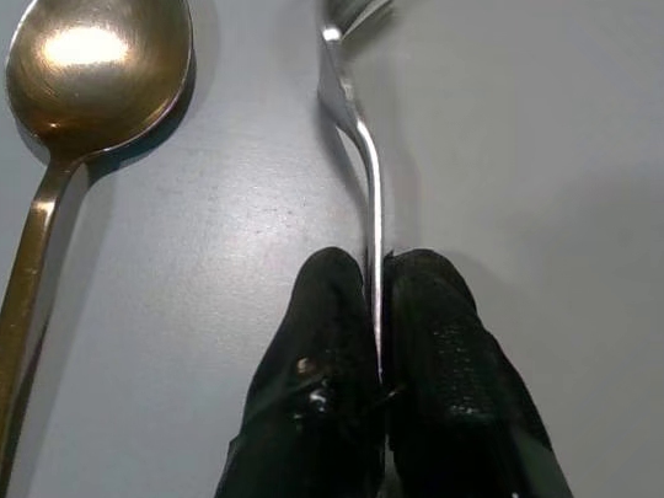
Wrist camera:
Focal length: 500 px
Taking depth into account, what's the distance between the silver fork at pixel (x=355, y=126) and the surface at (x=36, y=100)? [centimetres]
7.4 cm.
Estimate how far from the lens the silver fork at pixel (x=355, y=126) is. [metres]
0.103 m.
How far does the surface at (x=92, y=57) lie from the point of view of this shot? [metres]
0.117 m.
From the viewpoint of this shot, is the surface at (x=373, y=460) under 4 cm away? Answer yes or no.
No.
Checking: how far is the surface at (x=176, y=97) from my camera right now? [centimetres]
11.3 cm.
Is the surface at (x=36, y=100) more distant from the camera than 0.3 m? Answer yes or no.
No.
